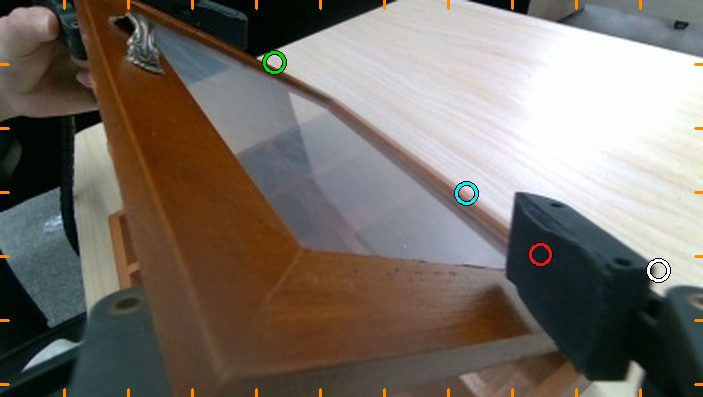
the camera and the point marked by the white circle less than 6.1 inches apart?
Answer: No.
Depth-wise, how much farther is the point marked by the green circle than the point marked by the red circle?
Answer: 19.0 inches.
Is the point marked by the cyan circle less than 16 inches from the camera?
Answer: Yes.
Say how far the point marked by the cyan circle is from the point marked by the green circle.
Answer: 14.9 inches.
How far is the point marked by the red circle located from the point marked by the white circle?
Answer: 8.5 inches.
